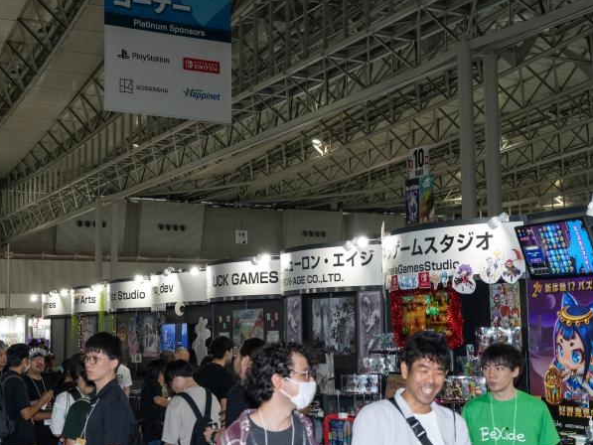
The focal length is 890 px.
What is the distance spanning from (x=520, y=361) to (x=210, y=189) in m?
21.5

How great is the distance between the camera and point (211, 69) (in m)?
8.06

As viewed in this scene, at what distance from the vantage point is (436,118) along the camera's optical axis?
1935cm

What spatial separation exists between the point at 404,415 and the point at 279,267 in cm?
911

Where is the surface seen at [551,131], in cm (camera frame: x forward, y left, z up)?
(1899, -541, 192)

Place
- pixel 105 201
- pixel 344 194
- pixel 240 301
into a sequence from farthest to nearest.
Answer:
1. pixel 344 194
2. pixel 105 201
3. pixel 240 301

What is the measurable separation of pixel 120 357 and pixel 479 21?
428 inches

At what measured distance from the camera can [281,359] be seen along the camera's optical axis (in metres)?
2.90

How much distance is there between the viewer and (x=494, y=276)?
7524 millimetres

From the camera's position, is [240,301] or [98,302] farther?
[98,302]

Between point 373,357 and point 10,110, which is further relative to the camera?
point 10,110

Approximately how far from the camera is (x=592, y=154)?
76.9ft

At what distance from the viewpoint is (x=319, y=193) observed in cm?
2800

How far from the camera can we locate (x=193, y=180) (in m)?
25.6

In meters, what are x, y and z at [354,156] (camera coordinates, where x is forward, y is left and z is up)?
(22.83, -1.47, 1.69)

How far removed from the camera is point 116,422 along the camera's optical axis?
3792 mm

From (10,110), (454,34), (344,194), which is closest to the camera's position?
(454,34)

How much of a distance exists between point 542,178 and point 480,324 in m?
17.1

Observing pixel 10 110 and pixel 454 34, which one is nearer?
pixel 454 34

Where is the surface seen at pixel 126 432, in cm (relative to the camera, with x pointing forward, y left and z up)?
(383, 74, -91)

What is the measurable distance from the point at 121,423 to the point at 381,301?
646 centimetres

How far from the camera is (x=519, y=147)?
2023 centimetres

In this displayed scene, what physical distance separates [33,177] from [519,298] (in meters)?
17.9
